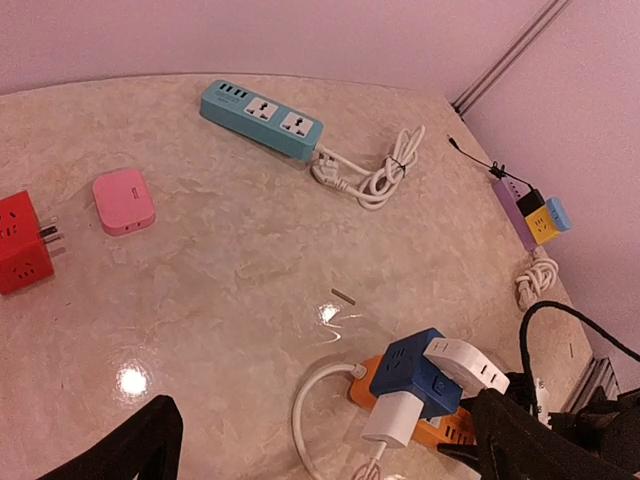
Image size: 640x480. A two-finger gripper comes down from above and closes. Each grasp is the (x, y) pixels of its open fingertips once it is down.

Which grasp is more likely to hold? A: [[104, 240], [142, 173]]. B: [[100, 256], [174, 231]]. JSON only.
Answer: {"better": "A", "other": "misses"}

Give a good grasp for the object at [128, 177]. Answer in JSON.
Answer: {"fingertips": [[87, 215], [157, 193]]}

